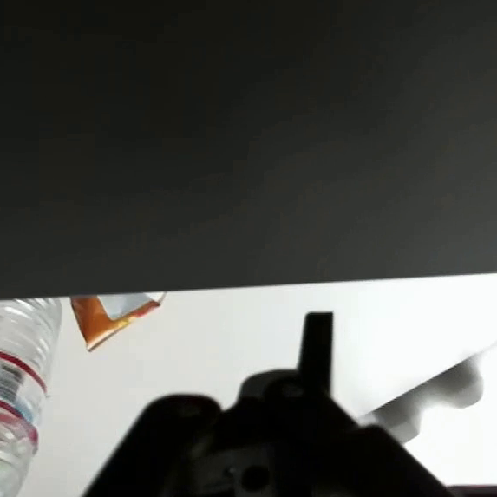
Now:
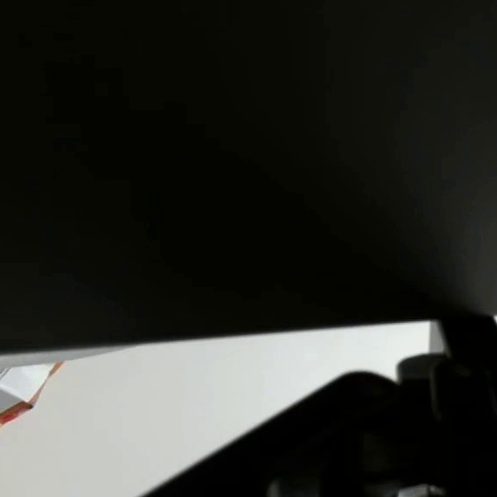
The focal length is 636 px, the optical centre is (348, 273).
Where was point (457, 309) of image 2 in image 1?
moved
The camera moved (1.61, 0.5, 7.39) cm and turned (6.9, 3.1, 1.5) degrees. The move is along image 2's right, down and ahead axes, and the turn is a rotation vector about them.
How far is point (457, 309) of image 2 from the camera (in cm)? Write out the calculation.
In image 1: it moved, so can't triangulate
Estimated depth ≈ 12.9 cm
